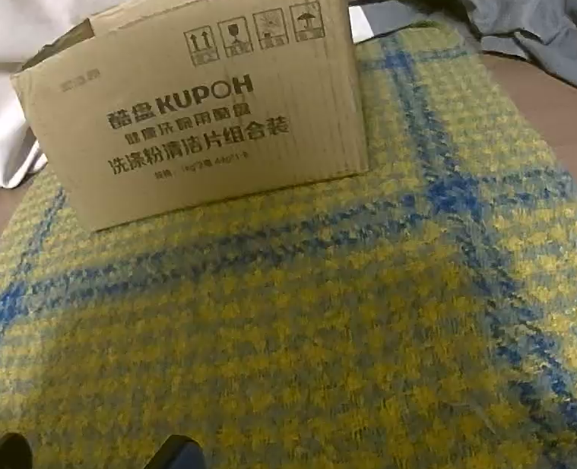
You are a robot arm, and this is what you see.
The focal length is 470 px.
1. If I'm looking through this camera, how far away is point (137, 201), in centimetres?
about 35.3cm
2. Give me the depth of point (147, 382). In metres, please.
about 0.244m
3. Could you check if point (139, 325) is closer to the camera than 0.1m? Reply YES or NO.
NO
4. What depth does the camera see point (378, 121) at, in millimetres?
about 394mm
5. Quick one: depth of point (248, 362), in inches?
about 9.3in
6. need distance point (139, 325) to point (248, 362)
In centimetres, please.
about 8.5cm
